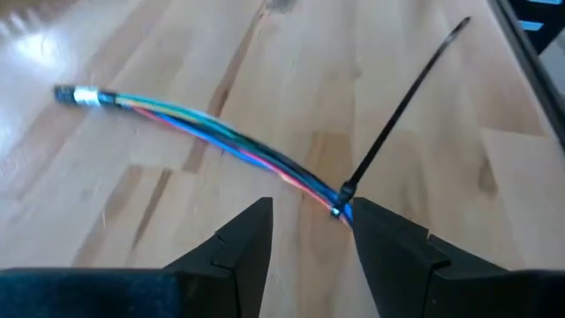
Give me the depth of the black ziptie at (387, 124). Give it in cm. No need to be exact. Write numbers in words.
Twenty centimetres
